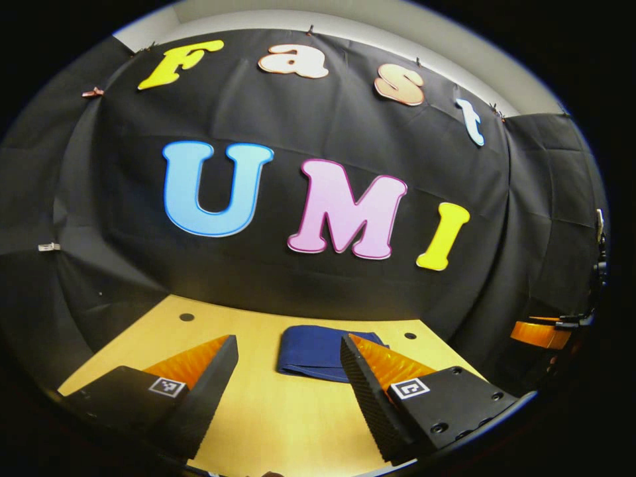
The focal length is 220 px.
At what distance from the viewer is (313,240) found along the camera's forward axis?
62.4cm

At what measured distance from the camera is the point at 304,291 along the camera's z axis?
2.236ft

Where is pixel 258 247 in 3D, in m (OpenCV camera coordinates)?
(-0.175, 0.030, 0.610)

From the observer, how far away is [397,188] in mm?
630

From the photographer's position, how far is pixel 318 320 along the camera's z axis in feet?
2.442

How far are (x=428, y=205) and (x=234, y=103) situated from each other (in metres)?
0.733

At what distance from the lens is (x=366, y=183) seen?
23.96 inches

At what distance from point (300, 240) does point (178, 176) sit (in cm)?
42.7

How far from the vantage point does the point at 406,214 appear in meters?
0.666

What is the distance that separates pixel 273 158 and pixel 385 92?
1.577 feet

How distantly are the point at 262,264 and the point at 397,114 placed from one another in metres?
0.725

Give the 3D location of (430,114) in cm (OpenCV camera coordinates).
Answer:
(43.9, -52.0, 58.4)

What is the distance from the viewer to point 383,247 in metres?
0.674

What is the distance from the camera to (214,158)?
1.675 feet

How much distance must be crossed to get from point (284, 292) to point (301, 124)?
0.598 metres

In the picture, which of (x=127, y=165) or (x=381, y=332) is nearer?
(x=127, y=165)

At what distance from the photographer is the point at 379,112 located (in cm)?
55.8

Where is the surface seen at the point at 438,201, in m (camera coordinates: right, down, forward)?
(0.442, -0.153, 0.670)

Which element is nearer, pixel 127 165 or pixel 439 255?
pixel 127 165

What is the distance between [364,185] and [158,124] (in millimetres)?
705
